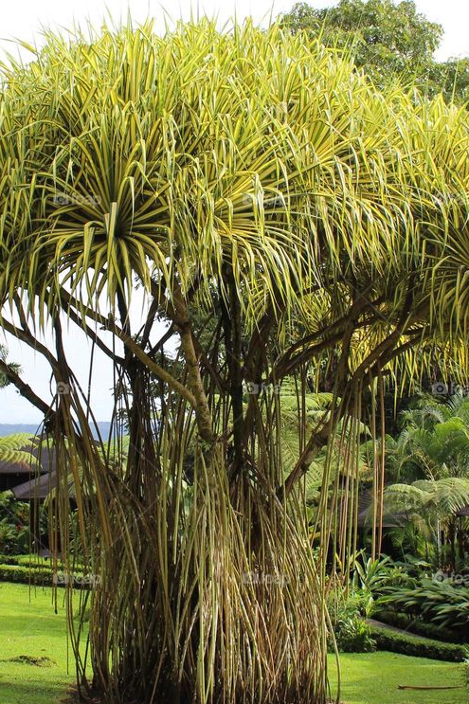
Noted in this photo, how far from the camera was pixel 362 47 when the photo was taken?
76.1 feet

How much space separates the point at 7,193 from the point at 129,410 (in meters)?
2.41

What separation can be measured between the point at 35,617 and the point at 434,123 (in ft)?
35.0

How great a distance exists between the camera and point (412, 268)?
906 cm

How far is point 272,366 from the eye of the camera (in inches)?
397

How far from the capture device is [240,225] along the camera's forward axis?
7.77 metres

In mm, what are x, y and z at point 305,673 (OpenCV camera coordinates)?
(646, 2928, 9328)

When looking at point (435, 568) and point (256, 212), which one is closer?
point (256, 212)

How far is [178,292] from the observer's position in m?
8.12

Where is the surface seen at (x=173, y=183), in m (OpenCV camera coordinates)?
(-0.45, -1.24, 7.42)

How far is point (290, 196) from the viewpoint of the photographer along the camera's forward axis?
8078mm

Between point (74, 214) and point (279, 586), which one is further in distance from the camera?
point (279, 586)

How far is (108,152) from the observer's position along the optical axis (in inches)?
297

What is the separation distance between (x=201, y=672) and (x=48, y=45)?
537cm

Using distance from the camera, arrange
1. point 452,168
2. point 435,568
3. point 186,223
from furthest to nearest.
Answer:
1. point 435,568
2. point 452,168
3. point 186,223

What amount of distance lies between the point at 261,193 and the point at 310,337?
2436 mm

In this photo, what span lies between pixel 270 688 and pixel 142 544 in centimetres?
169

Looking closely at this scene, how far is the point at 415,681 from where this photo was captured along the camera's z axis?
11915 millimetres

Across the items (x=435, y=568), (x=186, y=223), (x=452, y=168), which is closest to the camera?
(x=186, y=223)

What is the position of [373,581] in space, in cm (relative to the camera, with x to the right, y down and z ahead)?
(242, 400, 1785)

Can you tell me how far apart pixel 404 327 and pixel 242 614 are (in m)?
2.93

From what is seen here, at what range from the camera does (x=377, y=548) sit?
34.8ft
